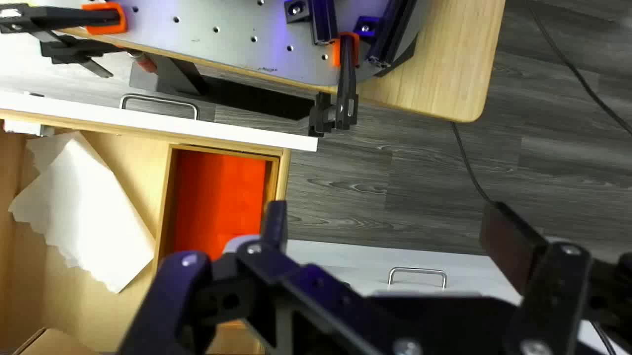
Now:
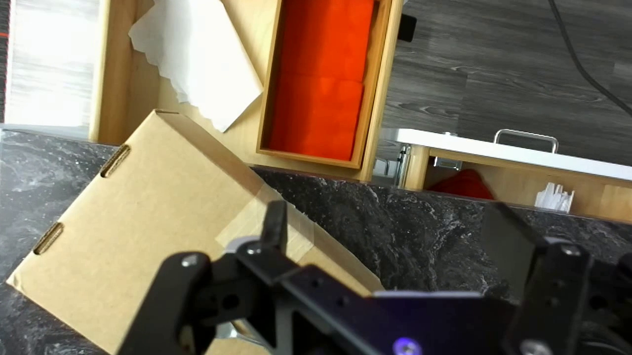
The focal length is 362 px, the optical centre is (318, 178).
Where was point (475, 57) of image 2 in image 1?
[398, 137]
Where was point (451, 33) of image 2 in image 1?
[375, 115]
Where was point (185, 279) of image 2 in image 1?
on the gripper
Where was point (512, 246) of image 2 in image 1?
on the gripper
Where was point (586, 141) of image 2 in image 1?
hidden
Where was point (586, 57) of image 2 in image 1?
[496, 133]
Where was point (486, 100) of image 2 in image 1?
[411, 175]
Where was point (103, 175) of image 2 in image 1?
out of view
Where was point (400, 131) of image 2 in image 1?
hidden
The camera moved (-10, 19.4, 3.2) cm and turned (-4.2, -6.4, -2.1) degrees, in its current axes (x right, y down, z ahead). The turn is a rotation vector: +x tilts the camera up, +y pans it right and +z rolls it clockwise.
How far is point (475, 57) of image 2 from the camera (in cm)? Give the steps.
Match in image 1: (398, 137)
Lens distortion: small
With the camera's turn undone = (398, 137) rotated by (4.2, 6.4, 2.1) degrees = (445, 112)
Shift in y = 112 - 57 = 55 px
Pixels from centre = 112 - 178 = -66 px
Depth = (focal length * move down - pixels from centre * move ahead) / shift = (362 * 19.4 - (-66) * 3.2) / 55 = (7022.8 - (-211.2)) / 55 = 7234 / 55 = 131.5 cm
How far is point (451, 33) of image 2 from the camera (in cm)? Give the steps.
Match in image 1: (375, 115)
Lens distortion: small
With the camera's turn undone = (375, 115) rotated by (4.2, 6.4, 2.1) degrees = (422, 88)
Shift in y = 88 - 33 = 55 px
Pixels from centre = 88 - 178 = -90 px
Depth = (focal length * move down - pixels from centre * move ahead) / shift = (362 * 19.4 - (-90) * 3.2) / 55 = (7022.8 - (-288)) / 55 = 7310.8 / 55 = 132.9 cm
